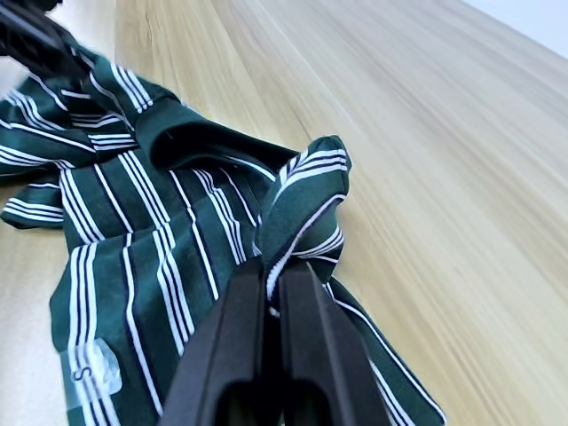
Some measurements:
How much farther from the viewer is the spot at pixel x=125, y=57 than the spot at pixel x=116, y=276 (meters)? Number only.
0.15
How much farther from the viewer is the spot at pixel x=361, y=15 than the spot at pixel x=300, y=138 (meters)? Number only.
0.20
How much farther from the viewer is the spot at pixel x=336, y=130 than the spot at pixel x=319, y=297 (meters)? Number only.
0.18
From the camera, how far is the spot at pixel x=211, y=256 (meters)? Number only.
0.13
